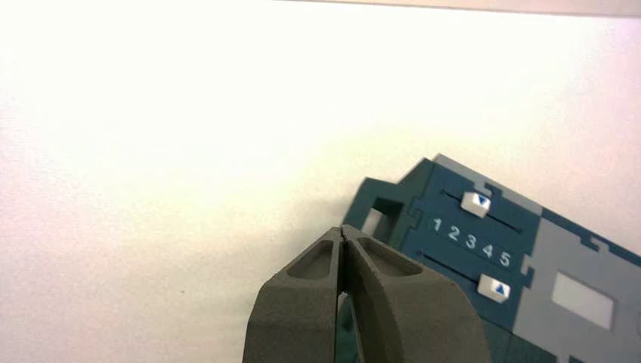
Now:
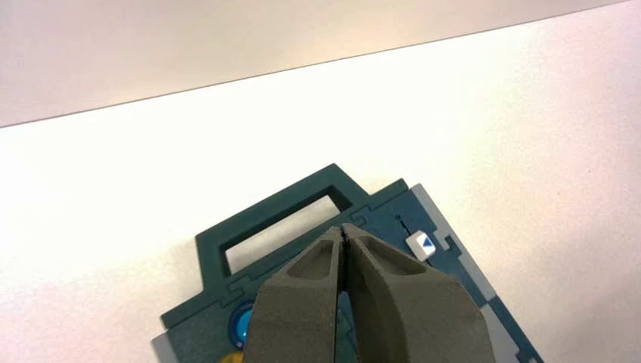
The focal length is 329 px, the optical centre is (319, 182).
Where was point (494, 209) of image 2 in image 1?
[570, 152]
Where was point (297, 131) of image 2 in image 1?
[415, 52]
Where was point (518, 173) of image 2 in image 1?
[595, 131]
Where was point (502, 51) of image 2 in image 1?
[599, 35]
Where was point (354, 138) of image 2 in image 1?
[460, 68]
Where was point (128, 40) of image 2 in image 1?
out of view
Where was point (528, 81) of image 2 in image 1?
[619, 63]
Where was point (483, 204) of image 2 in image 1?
[560, 146]
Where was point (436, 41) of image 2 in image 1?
[542, 14]
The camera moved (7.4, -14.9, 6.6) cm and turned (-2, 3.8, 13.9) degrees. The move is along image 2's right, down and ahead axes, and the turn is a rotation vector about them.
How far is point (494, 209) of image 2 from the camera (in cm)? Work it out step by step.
Same point in image 1: (570, 152)
Lens distortion: small
Without the rotation = (570, 152) rotated by (2, -3.8, -13.9) degrees = (524, 87)
Parallax in y = 87 - 209 = -122 px
Pixels from centre = 87 - 182 = -95 px
Depth = (focal length * move down - pixels from centre * move ahead) / parallax = (329 * (-14.9) - (-95) * 6.6) / (-122) = (-4902.1 - (-627)) / (-122) = -4275.1 / (-122) = 35.0 cm
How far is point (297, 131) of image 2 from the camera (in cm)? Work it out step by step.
Same point in image 1: (415, 52)
Lens distortion: small
Without the rotation = (415, 52) rotated by (2, -3.8, -13.9) degrees = (358, 24)
Parallax in y = 24 - 131 = -107 px
Pixels from centre = 24 - 182 = -158 px
Depth = (focal length * move down - pixels from centre * move ahead) / parallax = (329 * (-14.9) - (-158) * 6.6) / (-107) = (-4902.1 - (-1042.8)) / (-107) = -3859.3 / (-107) = 36.1 cm
